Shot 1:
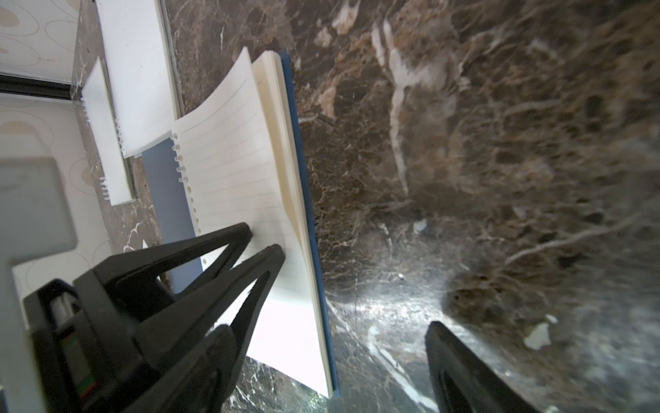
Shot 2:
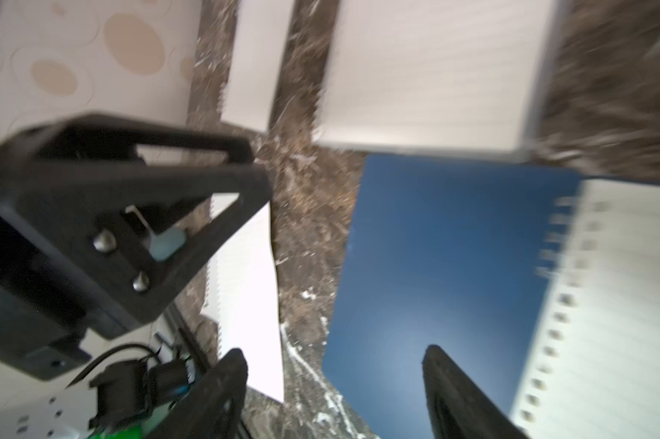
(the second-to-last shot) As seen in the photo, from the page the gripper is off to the right.
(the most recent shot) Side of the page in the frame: right.
